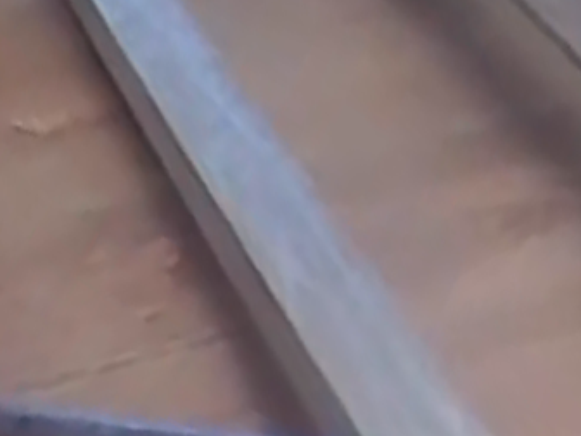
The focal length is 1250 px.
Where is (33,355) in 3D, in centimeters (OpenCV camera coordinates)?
(-11.1, 6.0, 53.5)

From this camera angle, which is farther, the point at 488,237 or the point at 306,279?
the point at 488,237

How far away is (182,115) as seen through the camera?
0.591 m

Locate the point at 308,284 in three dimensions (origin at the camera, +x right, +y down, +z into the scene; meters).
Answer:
(0.007, 0.026, 0.502)

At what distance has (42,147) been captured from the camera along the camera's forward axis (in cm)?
64.5

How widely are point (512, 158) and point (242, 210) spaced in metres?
0.192

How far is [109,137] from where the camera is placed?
0.659 meters

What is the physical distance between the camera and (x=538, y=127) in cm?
70.4

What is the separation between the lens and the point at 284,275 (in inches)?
20.02

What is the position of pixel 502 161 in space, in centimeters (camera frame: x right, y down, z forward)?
(11.0, -3.0, 66.7)

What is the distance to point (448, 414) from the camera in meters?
0.461

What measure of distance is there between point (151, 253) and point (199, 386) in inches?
3.29

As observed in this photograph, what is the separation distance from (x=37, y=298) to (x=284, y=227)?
0.128m

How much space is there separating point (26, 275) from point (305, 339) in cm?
16.5

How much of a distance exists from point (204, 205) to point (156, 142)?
0.234 ft

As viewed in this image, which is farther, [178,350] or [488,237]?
[488,237]

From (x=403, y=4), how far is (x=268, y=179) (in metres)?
0.270

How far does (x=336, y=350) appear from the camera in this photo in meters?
0.481

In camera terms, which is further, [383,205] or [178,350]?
[383,205]

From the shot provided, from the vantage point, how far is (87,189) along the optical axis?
0.628 metres

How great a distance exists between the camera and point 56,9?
0.739m
